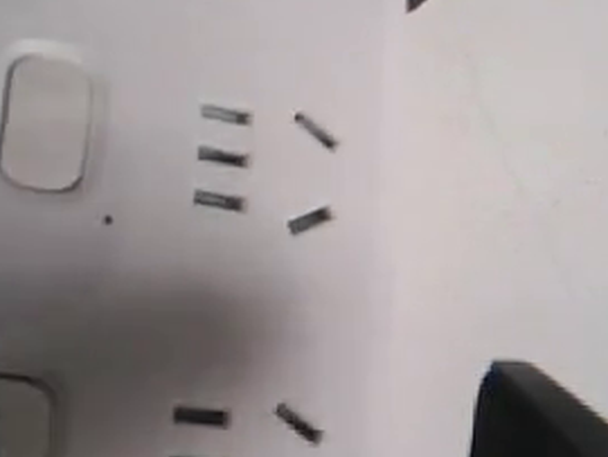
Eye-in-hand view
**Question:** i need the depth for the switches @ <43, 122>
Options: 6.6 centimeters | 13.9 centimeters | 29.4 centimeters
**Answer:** 13.9 centimeters

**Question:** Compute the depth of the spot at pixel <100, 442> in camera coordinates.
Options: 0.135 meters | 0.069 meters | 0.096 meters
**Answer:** 0.135 meters

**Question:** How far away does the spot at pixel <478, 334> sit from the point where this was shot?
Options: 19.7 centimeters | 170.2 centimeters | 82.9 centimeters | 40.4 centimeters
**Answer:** 19.7 centimeters

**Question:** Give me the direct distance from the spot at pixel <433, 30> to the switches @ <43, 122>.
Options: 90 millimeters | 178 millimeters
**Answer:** 90 millimeters

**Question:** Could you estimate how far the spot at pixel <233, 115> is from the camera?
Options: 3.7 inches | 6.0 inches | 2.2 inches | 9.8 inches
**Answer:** 6.0 inches

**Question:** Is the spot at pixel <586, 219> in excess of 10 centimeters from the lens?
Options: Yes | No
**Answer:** Yes

